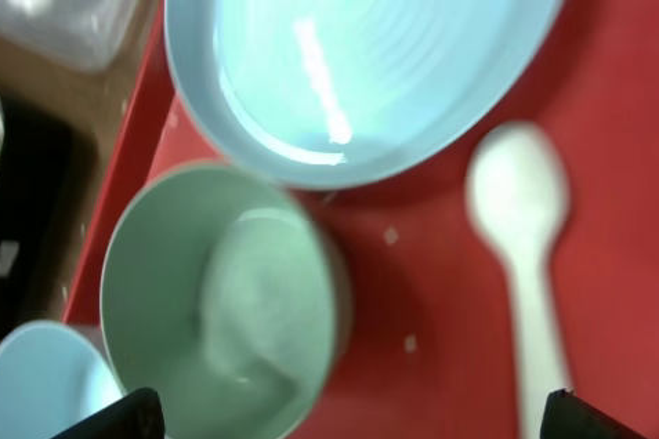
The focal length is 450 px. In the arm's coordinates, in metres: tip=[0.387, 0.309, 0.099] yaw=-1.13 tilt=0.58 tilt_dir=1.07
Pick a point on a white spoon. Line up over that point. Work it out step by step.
White spoon: pixel (517, 191)
Going straight down, the gripper lands at: (439, 336)
Gap right in the image ~ 0.031 m
Gap up in the image ~ 0.058 m
Image right, in the arm's axes = (cos(yaw), sin(yaw)) = (cos(-1.13), sin(-1.13)) = (0.427, -0.904)
Image up, in the arm's axes = (-sin(yaw), cos(yaw)) = (0.904, 0.427)
Move = gap right * image right + gap up * image up = 0.031 * (0.427, -0.904) + 0.058 * (0.904, 0.427) = (0.066, -0.003) m
New position = tip + move = (0.387, 0.309) + (0.066, -0.003) = (0.453, 0.306) m
Distance to move = sqrt(0.066**2 + (-0.003)**2) = 0.066 m
Lined up to begin with (within 0.02 m)? 0.066 >= 0.02, so no
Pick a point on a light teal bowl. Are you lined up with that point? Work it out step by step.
Light teal bowl: pixel (225, 290)
Going straight down, the gripper lands at: (439, 336)
Gap right in the image ~ -0.112 m
Gap up in the image ~ 0.016 m
Image right, in the arm's axes = (cos(yaw), sin(yaw)) = (cos(-1.13), sin(-1.13)) = (0.427, -0.904)
Image up, in the arm's axes = (-sin(yaw), cos(yaw)) = (0.904, 0.427)
Move = gap right * image right + gap up * image up = -0.112 * (0.427, -0.904) + 0.016 * (0.904, 0.427) = (-0.033, 0.108) m
New position = tip + move = (0.387, 0.309) + (-0.033, 0.108) = (0.354, 0.417) m
Distance to move = sqrt((-0.033)**2 + 0.108**2) = 0.113 m
Lined up (within 0.02 m)? 0.113 >= 0.02, so no
